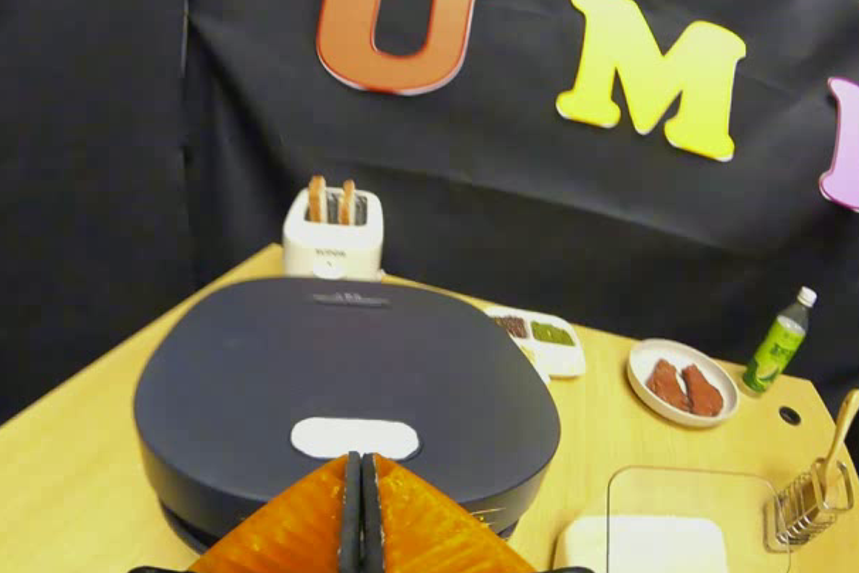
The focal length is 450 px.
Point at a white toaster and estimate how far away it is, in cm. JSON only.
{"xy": [332, 241], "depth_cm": 58.9}
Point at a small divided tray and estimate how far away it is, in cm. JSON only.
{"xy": [549, 338], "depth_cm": 66.6}
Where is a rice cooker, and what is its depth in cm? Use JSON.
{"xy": [340, 363], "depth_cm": 27.8}
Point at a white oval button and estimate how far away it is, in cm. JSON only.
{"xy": [353, 436], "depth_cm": 22.3}
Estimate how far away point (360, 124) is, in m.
0.82
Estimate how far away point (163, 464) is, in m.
0.19
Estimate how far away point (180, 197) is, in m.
0.95
